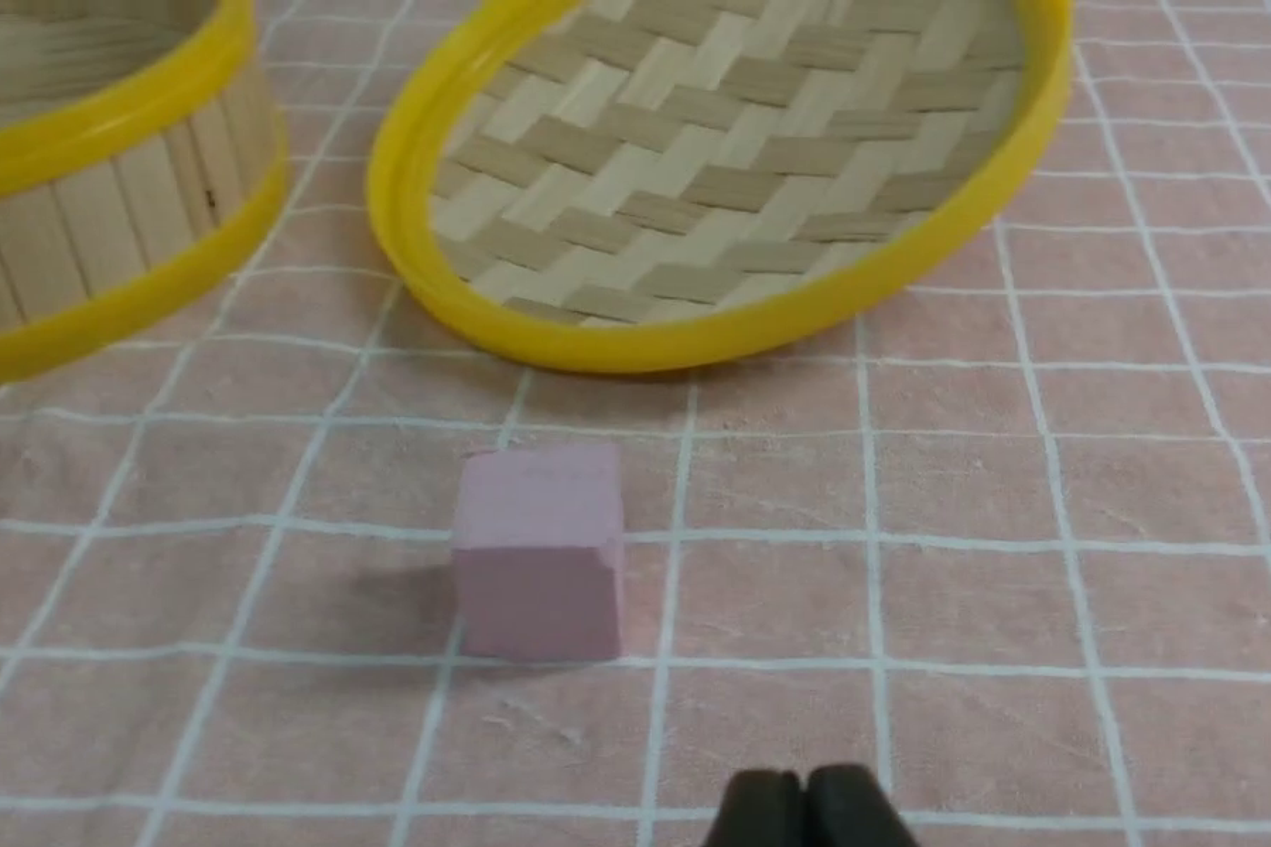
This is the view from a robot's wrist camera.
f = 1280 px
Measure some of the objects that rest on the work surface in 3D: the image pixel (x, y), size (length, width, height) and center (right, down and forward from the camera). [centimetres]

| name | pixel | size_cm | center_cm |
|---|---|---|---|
| pink cube | [537, 543] | [3.5, 3.3, 3.6] | [-2.0, 3.2, 29.0] |

